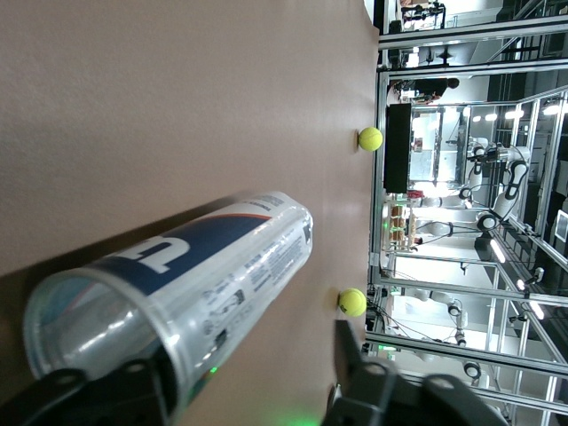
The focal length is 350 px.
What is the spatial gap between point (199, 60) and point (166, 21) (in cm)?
3.7

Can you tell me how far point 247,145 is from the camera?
32.5 centimetres

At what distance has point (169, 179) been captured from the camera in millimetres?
224

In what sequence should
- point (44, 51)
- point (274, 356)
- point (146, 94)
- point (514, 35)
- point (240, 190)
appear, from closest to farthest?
1. point (44, 51)
2. point (146, 94)
3. point (240, 190)
4. point (274, 356)
5. point (514, 35)

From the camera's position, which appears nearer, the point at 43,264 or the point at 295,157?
the point at 43,264

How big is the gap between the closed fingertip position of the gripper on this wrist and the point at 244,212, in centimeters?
8.8

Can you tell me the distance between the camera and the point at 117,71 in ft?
0.586

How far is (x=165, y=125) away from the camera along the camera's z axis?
0.217 metres

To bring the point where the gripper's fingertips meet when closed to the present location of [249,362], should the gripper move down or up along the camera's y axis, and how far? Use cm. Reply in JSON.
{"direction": "down", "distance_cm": 9.2}

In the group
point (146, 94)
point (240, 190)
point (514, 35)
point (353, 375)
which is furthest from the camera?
point (514, 35)

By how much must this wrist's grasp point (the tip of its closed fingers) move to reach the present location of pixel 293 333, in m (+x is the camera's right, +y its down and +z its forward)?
(0.020, 0.108, 0.338)

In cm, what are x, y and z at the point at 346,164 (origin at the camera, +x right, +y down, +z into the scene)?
(14.3, -12.4, 82.1)

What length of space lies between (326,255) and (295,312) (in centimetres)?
19.7

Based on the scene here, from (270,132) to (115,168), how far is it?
0.217 meters

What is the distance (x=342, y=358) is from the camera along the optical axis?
0.140 meters

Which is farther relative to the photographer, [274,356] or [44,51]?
[274,356]

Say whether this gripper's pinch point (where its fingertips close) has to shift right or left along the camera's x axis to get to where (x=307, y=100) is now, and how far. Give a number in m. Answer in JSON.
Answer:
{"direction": "right", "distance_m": 0.040}

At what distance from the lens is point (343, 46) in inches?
27.70

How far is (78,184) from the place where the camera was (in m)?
0.161

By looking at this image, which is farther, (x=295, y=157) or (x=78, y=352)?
(x=295, y=157)

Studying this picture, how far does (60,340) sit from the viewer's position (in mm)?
142

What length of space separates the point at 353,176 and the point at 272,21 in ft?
2.004

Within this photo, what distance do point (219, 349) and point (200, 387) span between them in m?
0.017

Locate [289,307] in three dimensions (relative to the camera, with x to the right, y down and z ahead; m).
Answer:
(0.004, 0.125, 0.476)

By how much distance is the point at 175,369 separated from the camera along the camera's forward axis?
125mm

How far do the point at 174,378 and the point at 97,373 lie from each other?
4.4cm

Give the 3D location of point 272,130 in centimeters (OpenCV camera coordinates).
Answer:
(-1.5, -9.6, 38.3)
